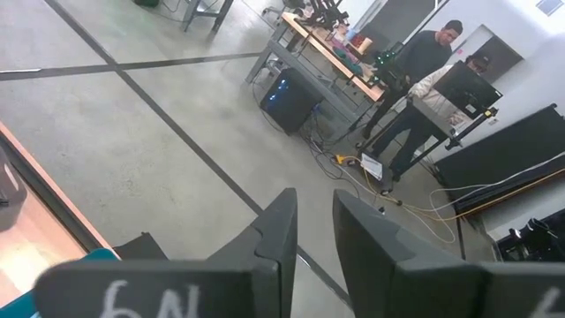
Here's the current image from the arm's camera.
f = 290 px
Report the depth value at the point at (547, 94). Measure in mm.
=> About 3692 mm.
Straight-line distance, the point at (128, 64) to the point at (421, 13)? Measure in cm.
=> About 357.1 cm.
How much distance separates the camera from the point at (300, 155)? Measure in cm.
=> About 287.0 cm.
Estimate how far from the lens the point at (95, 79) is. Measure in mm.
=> About 1980 mm.
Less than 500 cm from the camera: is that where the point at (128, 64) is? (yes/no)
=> Yes.
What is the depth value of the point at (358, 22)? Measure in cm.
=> About 397.4 cm.
